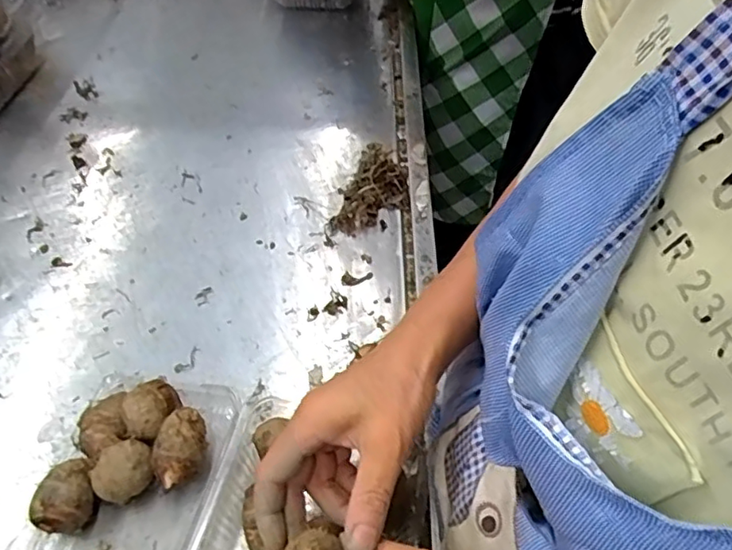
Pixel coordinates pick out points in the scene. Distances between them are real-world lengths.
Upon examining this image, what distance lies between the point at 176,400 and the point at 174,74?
43.3cm

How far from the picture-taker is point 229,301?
511 millimetres

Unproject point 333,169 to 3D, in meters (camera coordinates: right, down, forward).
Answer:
(-0.034, -0.108, 0.600)

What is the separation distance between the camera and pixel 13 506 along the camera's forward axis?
0.408 meters

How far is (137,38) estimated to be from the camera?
712 mm

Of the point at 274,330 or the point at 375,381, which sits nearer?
the point at 375,381

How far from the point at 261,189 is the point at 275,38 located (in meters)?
0.245

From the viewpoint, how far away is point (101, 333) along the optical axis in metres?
0.487

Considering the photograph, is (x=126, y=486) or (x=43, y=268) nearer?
(x=126, y=486)

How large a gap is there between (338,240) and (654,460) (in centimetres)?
38.5

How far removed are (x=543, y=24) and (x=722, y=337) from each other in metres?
0.577

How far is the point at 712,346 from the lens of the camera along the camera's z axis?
6.79 inches

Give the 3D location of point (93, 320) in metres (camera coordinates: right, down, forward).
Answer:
(-0.230, 0.038, 0.493)

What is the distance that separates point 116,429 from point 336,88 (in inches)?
17.56

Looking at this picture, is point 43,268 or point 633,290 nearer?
point 633,290

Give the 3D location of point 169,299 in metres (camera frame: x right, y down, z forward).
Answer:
(-0.171, 0.021, 0.509)

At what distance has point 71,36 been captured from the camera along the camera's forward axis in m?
0.706

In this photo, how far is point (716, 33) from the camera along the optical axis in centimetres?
17.5

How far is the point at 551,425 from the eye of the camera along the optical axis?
203mm

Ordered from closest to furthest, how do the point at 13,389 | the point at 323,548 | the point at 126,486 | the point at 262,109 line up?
the point at 323,548, the point at 126,486, the point at 13,389, the point at 262,109

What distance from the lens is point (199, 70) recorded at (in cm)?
69.2

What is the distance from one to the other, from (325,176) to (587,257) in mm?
426

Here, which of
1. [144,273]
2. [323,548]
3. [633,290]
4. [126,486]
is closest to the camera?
[633,290]
